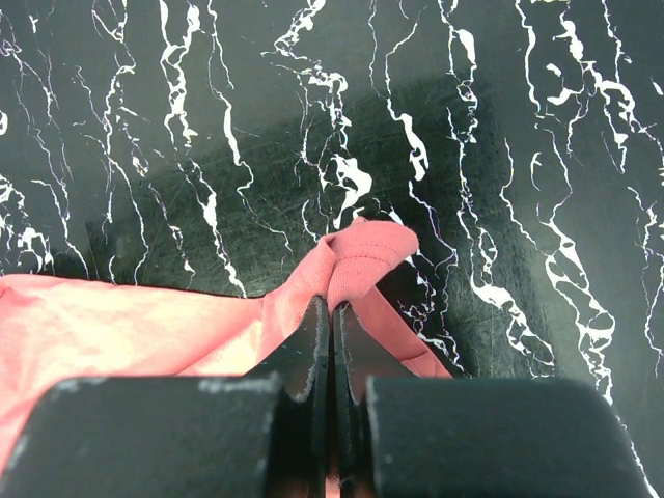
If you measured from the camera, would the surface at (282, 347) or the surface at (448, 178) be closer? When the surface at (282, 347) and the surface at (448, 178) are compared by distance to the camera, the closer is the surface at (282, 347).
Depth reading at the surface at (160, 148)? Measure in centimetres. The camera's distance to the surface at (160, 148) comes out to 35.3 cm.
What's the distance to the surface at (129, 256) from the camera position? Measure in centimetres. Looking through the camera, the surface at (129, 256) is about 36.5 cm away.
Taking depth into account, what's the distance between the surface at (282, 347) and the surface at (349, 284)? Measure in centimetres. A string stretched from the surface at (282, 347) to the surface at (349, 284) would measure 5.2 cm.
